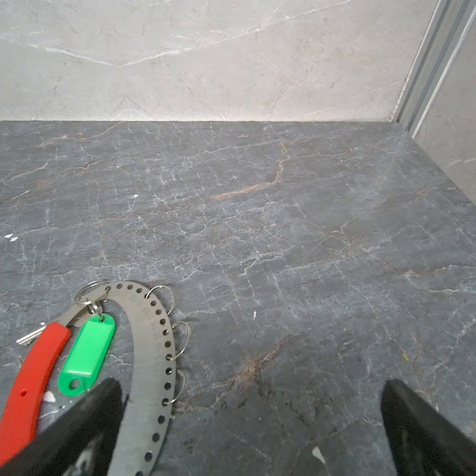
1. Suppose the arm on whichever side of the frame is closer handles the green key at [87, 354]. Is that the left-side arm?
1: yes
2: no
1
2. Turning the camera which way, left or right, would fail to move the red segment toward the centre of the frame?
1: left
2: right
2
